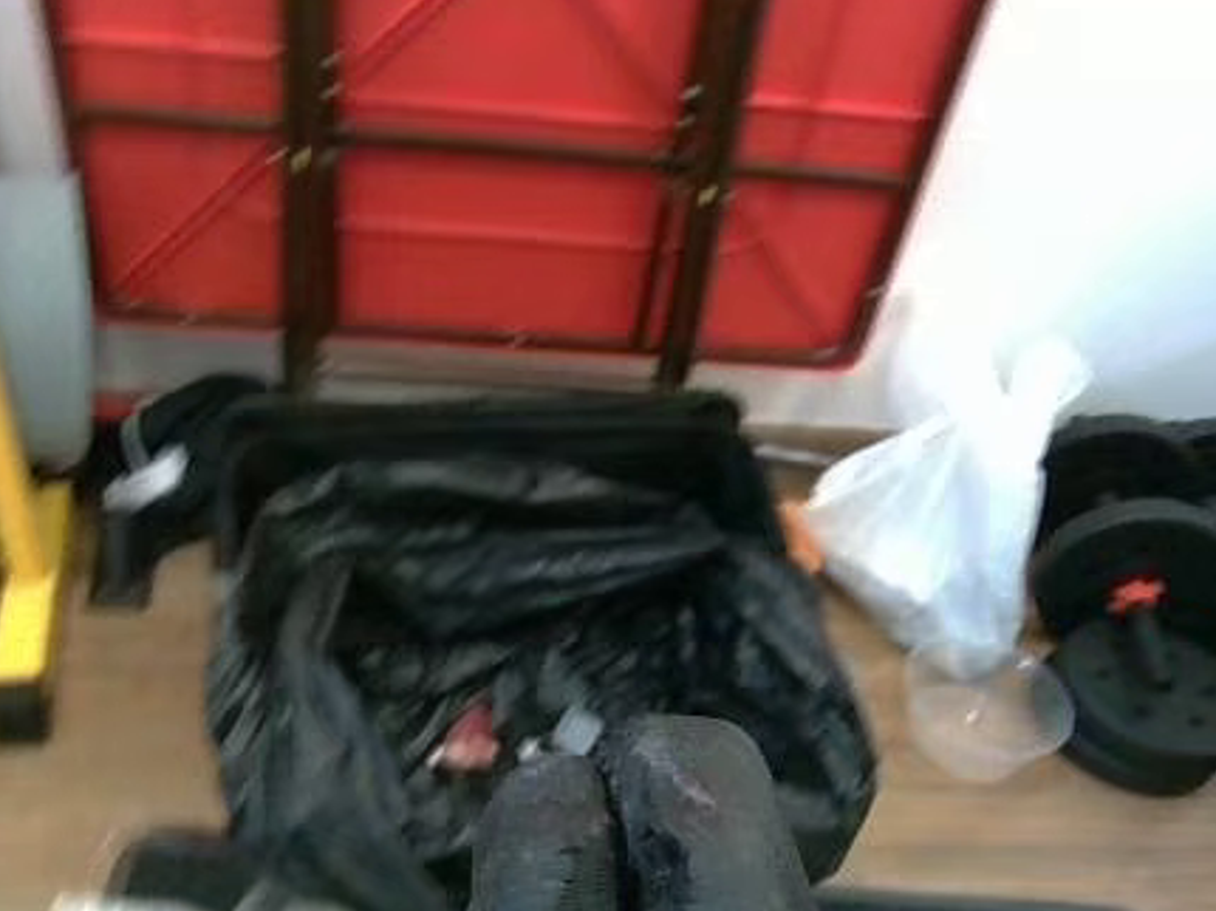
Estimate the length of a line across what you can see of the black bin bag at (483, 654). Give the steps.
Real size: about 47.4 cm
Edge pixels: (206, 713), (812, 586)
Apparent size = sqrt((812 - 206)^2 + (713 - 586)^2) = 619 px
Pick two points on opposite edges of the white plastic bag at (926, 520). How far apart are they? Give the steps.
Real size: about 32.5 cm
Edge pixels: (894, 639), (975, 344)
Apparent size = sqrt((975 - 894)^2 + (639 - 344)^2) = 306 px
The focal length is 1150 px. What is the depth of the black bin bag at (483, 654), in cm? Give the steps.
Distance = focal length * real size / apparent size = 1150 * 47.4 / 619 = 88.1 cm
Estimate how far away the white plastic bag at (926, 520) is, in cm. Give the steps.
Distance = focal length * real size / apparent size = 1150 * 32.5 / 306 = 122.1 cm
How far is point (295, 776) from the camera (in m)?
0.76
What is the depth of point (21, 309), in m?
0.99
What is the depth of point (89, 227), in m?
1.12
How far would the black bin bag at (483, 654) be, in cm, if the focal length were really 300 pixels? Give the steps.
Distance = focal length * real size / apparent size = 300 * 47.4 / 619 = 23.0 cm
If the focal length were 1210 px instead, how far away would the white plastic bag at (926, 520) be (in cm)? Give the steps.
Distance = focal length * real size / apparent size = 1210 * 32.5 / 306 = 128.5 cm
